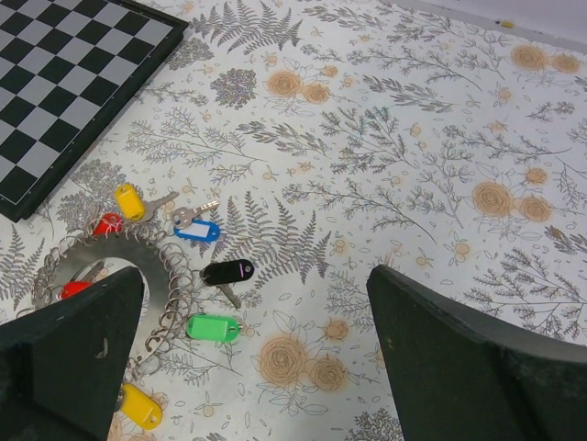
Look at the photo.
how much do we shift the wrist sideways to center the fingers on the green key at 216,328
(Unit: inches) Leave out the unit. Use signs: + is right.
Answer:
-1.4
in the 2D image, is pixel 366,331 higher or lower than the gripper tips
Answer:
lower
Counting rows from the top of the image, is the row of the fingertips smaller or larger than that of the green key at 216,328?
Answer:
smaller
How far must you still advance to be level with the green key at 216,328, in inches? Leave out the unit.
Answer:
3.1
